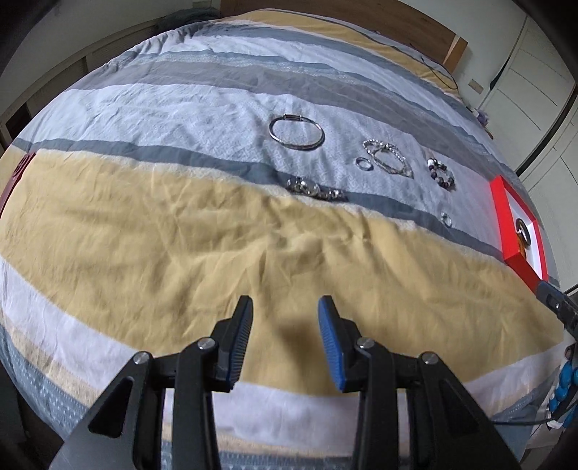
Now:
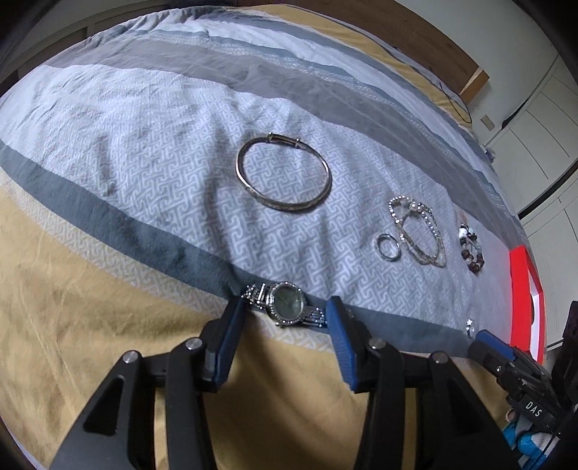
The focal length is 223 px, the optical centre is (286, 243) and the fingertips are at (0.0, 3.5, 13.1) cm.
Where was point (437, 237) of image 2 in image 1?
[403, 162]
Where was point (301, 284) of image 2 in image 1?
[315, 179]
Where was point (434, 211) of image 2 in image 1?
[402, 149]
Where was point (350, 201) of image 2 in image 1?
[336, 143]
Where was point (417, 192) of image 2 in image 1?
[387, 138]
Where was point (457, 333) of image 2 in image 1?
[430, 215]
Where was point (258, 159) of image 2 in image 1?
[280, 128]
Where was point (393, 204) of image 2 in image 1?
[366, 144]
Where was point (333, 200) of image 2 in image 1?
[326, 143]
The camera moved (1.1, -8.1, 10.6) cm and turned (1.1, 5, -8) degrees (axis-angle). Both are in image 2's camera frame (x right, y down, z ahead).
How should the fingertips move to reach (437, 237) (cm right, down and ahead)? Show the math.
Match in image 1: (403, 162)
Lens distortion: too large to triangulate
Estimated depth ~ 17.8 cm
Right of the camera ~ 14.5 cm
Down from the camera ~ -0.6 cm
Offset = (right, down, depth) - fingertips = (14.5, -0.6, 17.8) - (0.0, 3.5, 13.1) = (14.5, -4.1, 4.7) cm
Between the fingers? no
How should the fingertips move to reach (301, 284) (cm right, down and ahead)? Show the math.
Match in image 1: (315, 179)
Lens distortion: small
Corrected for the turn = (315, 179) rotated by (-1.1, -5, 8) degrees = (304, 187)
Shift in y = 187 - 284 = -97 px
Pixels from centre = 187 - 243 = -56 px
Depth = (focal length * move down - pixels from centre * move ahead) / shift = (223 * (-8.1) - (-56) * 10.6) / (-97) = (-1806.3 - (-593.6)) / (-97) = -1212.7 / (-97) = 12.5 cm
Right of the camera = (x - centre x) * depth / focal length = (301 - 286) * 12.5 / 223 = 0.8 cm
Down from the camera = (y - centre y) * depth / focal length = (284 - 243) * 12.5 / 223 = 2.3 cm
Offset = (right, down, depth) - fingertips = (0.8, 2.3, 12.5) - (0.0, 3.5, 13.1) = (0.8, -1.2, -0.6) cm
Between the fingers? maybe
